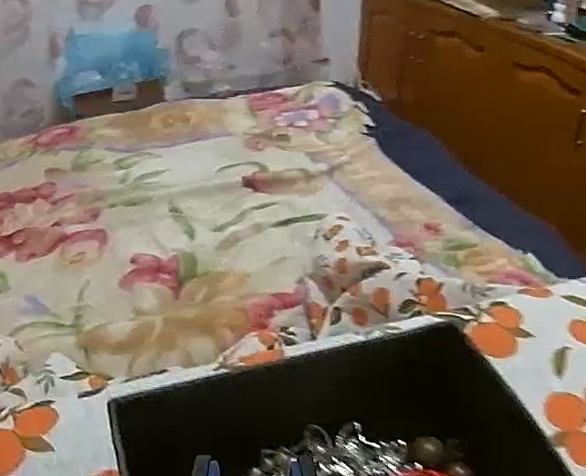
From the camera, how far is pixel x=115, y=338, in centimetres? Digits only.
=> 64.8
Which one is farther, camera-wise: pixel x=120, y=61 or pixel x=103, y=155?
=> pixel x=120, y=61
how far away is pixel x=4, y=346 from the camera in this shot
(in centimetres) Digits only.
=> 56.6
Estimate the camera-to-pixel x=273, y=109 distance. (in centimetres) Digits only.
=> 133.1
